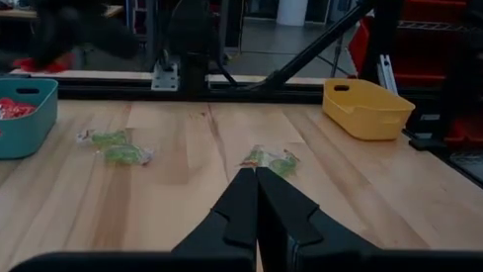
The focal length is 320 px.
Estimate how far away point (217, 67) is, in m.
0.625
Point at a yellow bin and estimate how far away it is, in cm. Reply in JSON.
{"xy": [370, 111], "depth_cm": 49.0}
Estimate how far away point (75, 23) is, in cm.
31.6
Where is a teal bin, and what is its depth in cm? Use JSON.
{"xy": [24, 131], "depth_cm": 39.2}
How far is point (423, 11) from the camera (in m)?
1.373
